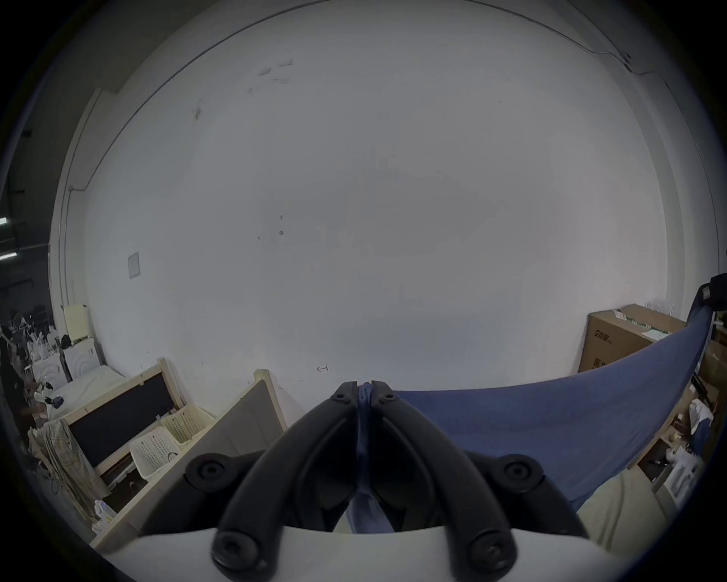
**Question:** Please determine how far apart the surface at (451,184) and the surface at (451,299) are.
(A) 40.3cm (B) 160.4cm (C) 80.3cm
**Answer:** A

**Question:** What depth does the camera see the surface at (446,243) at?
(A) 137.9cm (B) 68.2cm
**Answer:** B

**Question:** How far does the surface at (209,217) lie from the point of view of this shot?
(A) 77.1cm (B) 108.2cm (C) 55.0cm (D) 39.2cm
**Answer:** A

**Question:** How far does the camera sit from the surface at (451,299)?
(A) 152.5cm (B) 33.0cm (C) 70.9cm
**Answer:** C

